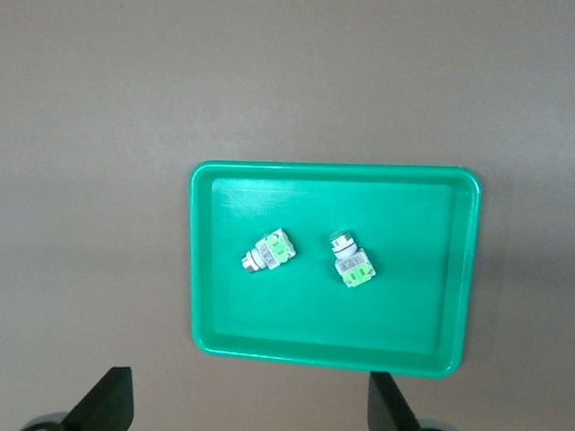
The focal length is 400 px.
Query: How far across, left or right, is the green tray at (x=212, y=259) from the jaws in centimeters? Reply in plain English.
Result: Roughly 7.4 cm left.
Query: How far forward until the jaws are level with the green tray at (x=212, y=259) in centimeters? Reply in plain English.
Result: Roughly 36.6 cm.
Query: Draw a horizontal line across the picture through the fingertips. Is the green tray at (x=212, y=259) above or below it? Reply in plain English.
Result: The green tray at (x=212, y=259) appears above the fingertips in the picture.
